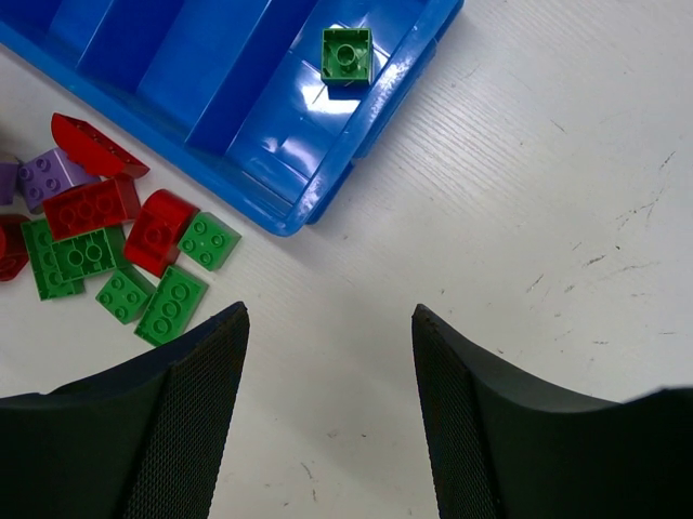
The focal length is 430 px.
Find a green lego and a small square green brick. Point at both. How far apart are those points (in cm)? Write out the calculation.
Green lego: pixel (208, 240), depth ~ 30.8 cm
Small square green brick: pixel (123, 296), depth ~ 32.1 cm
Difference across the image ~ 8.1 cm
Depth difference = 32.1 - 30.8 = 1.3 cm
Total distance = sqrt(difference across the image**2 + depth difference**2) = sqrt(8.1**2 + 1.3**2) = 8.2 cm
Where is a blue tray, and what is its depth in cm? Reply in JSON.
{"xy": [251, 91], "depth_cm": 28.8}
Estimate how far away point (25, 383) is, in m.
0.362
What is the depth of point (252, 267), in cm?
32.6
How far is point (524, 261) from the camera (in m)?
0.303
